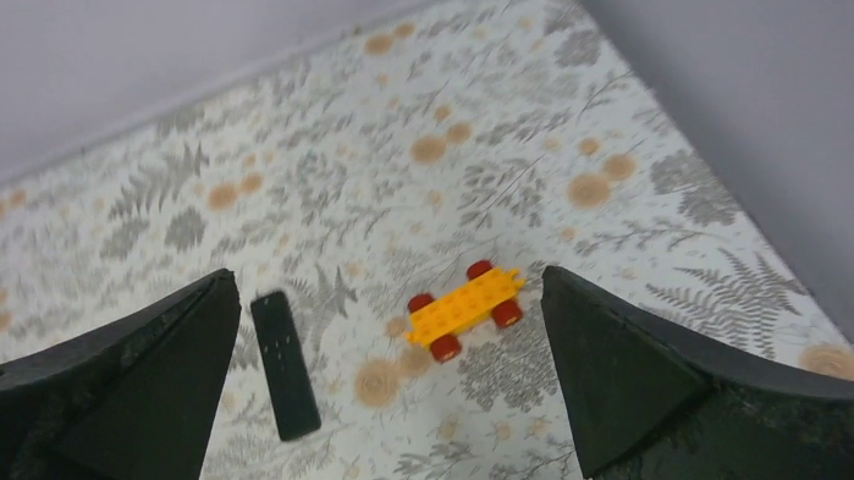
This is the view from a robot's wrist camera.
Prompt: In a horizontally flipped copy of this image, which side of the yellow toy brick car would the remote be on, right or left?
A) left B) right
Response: B

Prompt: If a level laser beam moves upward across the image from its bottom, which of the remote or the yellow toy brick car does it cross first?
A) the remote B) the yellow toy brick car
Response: A

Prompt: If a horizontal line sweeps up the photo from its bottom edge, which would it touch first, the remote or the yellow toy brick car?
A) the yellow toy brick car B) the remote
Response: B

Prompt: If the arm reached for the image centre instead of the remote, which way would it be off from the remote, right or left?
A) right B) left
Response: A

